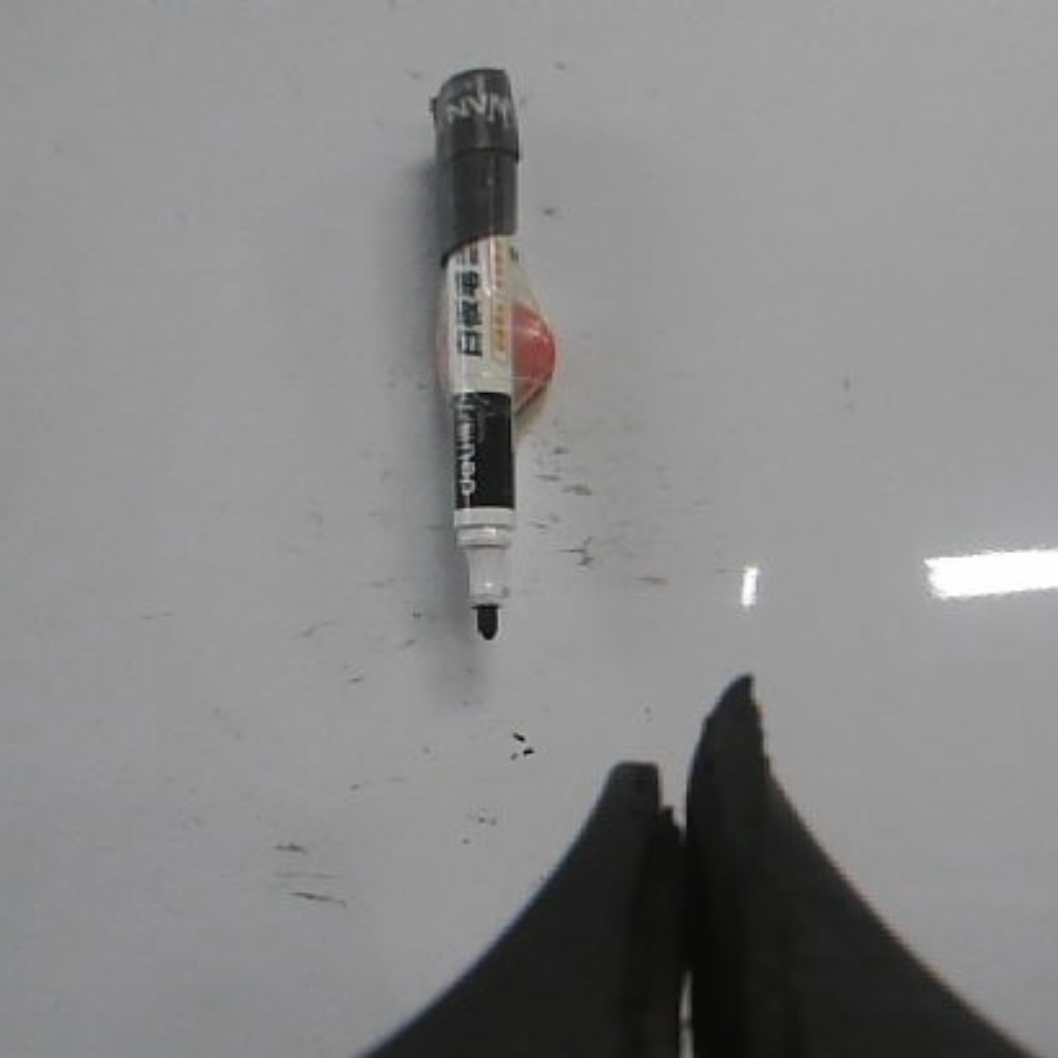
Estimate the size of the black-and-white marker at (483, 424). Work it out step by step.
Real span ~ 13.8 cm
Opposite edges: (473, 70), (490, 635)
Apparent span = sqrt((490 - 473)**2 + (635 - 70)**2) = 565 px
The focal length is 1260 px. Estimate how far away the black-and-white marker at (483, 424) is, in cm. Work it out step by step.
Distance from the camera = focal length * real span / apparent span = 1260 * 13.8 / 565 = 30.8 cm
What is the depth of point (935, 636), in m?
0.326
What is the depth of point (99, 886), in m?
0.314
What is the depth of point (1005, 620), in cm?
32.7
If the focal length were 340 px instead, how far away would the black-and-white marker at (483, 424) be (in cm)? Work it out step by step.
Distance from the camera = focal length * real span / apparent span = 340 * 13.8 / 565 = 8.3 cm
